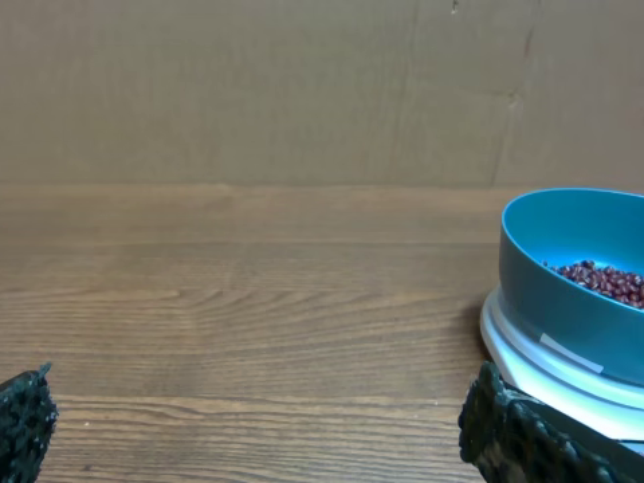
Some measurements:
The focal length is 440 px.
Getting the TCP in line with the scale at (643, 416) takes 22cm to the right and 13cm down.
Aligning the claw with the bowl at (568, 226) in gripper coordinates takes 24cm to the right and 7cm down.
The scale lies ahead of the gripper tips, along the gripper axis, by 11cm.
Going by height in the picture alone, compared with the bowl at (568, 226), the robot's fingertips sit lower.
